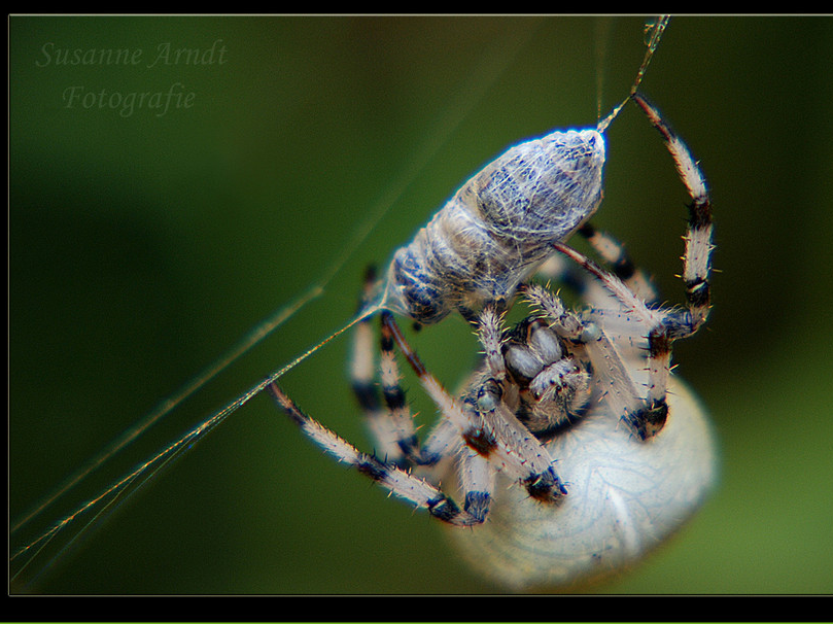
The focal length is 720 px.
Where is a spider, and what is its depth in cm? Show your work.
Pixel: (553, 416)
Edges: (434, 515), (709, 272)
Size in pixels = √((709 - 434)² + (515 - 272)²) = 367 px
True size ≈ 1.8 cm
Distance from the camera = focal length × true size / size in pixels = 720 × 1.8 / 367 = 3.5 cm
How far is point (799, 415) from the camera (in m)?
0.048
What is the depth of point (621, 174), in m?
0.047
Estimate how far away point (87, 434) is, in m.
0.042
